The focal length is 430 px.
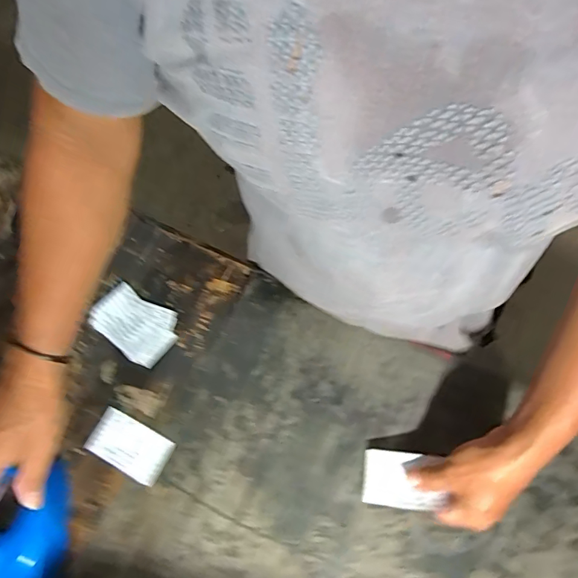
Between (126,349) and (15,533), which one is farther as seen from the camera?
(126,349)

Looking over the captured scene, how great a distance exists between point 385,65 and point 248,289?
39.0 cm

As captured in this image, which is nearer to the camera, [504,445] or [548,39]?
[548,39]

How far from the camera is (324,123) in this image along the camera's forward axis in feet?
0.683

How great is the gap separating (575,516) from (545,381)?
0.216m

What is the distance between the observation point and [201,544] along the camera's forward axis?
1.528ft

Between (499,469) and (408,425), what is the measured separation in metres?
0.131

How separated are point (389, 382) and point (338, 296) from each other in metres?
0.196

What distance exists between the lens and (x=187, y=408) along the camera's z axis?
1.689 ft

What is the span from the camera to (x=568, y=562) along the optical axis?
45.4cm

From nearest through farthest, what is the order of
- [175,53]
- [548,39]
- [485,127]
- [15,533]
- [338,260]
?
[548,39] → [485,127] → [175,53] → [338,260] → [15,533]

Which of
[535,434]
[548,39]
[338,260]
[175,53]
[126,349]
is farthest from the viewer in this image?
[126,349]

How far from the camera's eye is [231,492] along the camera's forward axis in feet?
1.589

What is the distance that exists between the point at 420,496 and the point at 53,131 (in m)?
0.471

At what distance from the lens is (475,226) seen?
24.9 centimetres

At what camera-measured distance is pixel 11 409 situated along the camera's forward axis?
375 millimetres

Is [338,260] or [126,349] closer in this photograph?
[338,260]

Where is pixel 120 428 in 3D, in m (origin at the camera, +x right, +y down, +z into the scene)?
(-0.200, 0.166, 0.508)

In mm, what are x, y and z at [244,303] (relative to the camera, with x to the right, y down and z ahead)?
(-57, 19, 543)

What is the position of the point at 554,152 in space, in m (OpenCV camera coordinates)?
(0.116, -0.060, 0.188)

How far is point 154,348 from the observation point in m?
0.540

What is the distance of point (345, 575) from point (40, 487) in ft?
1.053

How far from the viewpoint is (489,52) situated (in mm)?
169
